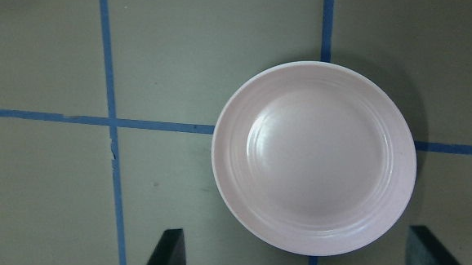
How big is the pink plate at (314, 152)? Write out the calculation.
True size ~ 20.3 cm
Edge pixels: (212, 158), (415, 158)
Size in the image = 415 - 212 = 203 px
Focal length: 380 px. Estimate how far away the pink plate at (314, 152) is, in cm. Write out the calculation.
Depth = focal length * true size / size in the image = 380 * 20.3 / 203 = 38.0 cm
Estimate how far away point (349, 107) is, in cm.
38.5
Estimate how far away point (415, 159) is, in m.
0.363
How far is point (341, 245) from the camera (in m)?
0.399
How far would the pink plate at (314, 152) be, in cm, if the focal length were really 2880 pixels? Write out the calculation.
Depth = focal length * true size / size in the image = 2880 * 20.3 / 203 = 288.0 cm
